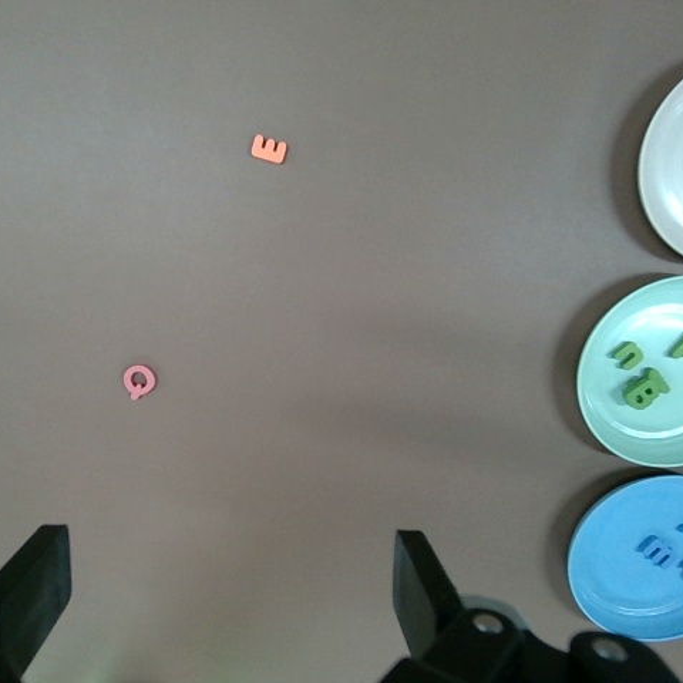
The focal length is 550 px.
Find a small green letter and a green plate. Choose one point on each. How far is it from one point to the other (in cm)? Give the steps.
Small green letter: at (643, 390), depth ≈ 56.1 cm
Green plate: at (656, 427), depth ≈ 57.7 cm
Gap across the image ≈ 4.8 cm
Depth gap = 57.7 - 56.1 = 1.6 cm
Straight-line distance = sqrt(gap across the image^2 + depth gap^2) = sqrt(4.8^2 + 1.6^2) = 5.1 cm
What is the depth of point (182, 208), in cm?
55.5
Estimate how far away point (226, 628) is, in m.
0.647
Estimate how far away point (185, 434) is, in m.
0.602
